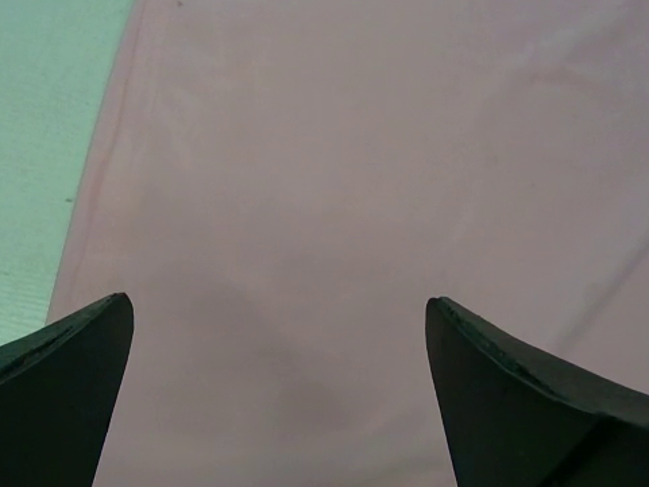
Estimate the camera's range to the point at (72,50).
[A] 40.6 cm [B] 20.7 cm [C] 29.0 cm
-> C
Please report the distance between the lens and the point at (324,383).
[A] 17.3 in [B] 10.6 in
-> B
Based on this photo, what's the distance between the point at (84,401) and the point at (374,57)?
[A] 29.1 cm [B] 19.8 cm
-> A
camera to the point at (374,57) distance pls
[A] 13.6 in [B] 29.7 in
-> A
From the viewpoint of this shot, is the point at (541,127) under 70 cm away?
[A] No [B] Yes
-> B
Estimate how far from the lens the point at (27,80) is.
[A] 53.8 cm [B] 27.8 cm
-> B
